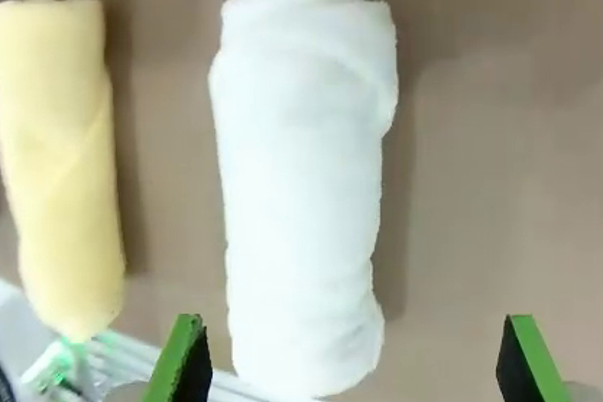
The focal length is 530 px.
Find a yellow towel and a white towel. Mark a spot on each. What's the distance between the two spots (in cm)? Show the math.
Yellow towel: at (42, 44), depth ≈ 25.1 cm
White towel: at (302, 81), depth ≈ 20.8 cm
Gap in the image plane ≈ 16.3 cm
Depth gap = 25.1 - 20.8 = 4.3 cm
Distance = √(gap in the image plane² + depth gap²) = √(16.3² + 4.3²) = 16.9 cm
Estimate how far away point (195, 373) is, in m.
0.115
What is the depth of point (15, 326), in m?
0.574
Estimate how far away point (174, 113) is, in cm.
31.3
